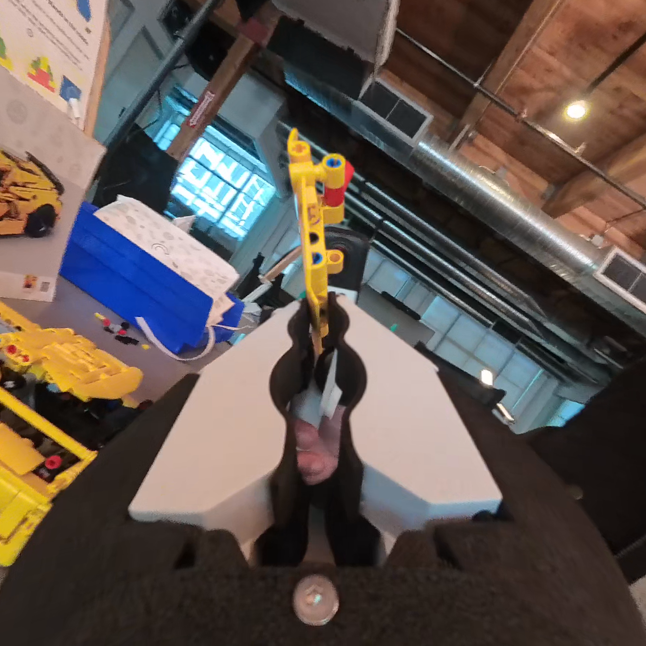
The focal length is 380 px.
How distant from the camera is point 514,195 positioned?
360.1 centimetres

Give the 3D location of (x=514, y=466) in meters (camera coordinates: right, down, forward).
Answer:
(0.036, 0.027, 0.071)

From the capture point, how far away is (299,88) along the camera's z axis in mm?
3871

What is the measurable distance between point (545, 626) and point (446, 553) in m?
0.015

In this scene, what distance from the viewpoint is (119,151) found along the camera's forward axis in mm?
1288

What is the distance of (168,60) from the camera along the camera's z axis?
2.409 feet

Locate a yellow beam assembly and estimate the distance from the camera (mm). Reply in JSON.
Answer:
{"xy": [312, 223], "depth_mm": 126}

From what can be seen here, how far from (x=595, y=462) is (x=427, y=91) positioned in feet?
14.974

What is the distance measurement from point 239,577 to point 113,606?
1.6cm

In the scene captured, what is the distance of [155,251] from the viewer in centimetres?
64.8

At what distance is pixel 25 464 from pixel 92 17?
20.52 inches

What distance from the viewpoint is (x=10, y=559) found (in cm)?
16.2

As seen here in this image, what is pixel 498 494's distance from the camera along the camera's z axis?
6.6cm

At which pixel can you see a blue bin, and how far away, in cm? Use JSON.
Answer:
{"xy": [130, 273], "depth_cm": 54.7}

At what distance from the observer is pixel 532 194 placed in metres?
4.172

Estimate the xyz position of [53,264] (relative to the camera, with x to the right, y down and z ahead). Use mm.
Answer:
(-309, -65, 442)
